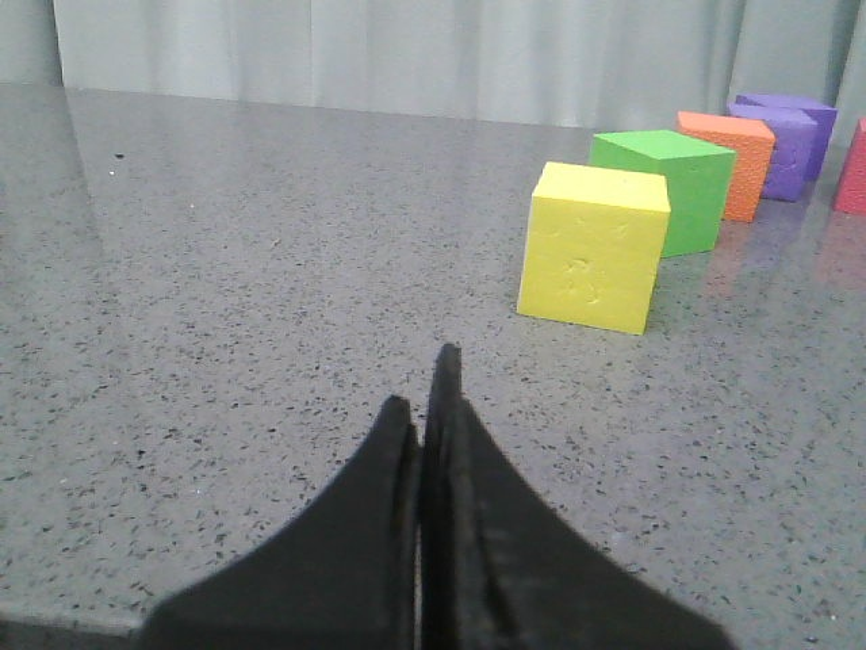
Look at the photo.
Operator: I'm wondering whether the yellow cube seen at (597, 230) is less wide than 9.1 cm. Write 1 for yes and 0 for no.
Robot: 1
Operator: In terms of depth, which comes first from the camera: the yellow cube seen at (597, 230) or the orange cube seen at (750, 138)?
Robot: the yellow cube
